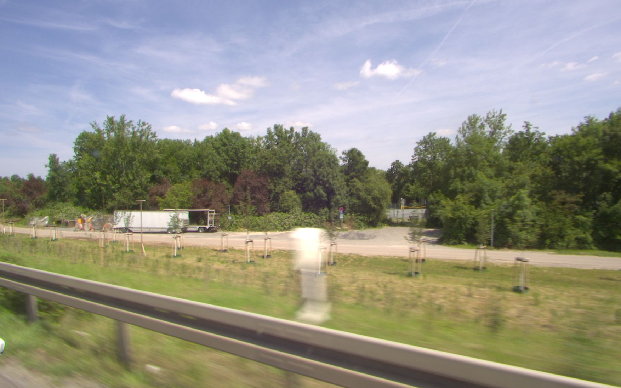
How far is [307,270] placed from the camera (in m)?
23.9

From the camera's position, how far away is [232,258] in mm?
28317

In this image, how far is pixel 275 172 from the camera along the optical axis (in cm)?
6343

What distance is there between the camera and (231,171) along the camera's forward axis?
66.1 metres

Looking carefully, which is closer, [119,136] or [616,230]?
[616,230]

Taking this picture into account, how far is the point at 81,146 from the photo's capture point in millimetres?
80122

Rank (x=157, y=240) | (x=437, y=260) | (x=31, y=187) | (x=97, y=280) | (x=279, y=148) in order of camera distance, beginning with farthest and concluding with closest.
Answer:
(x=31, y=187), (x=279, y=148), (x=157, y=240), (x=437, y=260), (x=97, y=280)

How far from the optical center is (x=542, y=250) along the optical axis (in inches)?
1361

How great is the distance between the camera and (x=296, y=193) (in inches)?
2815

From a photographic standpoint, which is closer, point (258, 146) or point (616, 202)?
point (616, 202)

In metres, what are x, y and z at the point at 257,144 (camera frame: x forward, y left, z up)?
(78.91, 11.86, 10.77)

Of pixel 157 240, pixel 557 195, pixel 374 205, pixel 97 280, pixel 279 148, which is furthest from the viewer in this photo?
pixel 279 148

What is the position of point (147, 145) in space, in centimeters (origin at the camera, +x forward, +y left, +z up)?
(6751, 3153, 895)

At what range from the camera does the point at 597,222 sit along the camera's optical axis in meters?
34.7

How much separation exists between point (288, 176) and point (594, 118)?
4600 cm

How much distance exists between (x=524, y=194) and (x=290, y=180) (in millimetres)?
37706

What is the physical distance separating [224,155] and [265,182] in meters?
11.7

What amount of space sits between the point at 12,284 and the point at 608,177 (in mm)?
46334

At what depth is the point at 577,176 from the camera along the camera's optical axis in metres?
35.2

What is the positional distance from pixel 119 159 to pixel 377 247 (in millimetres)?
52061

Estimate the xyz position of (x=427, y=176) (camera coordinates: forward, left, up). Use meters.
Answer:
(58.10, -19.49, 2.76)

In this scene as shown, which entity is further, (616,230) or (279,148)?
(279,148)

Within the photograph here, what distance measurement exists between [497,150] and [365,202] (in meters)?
22.9
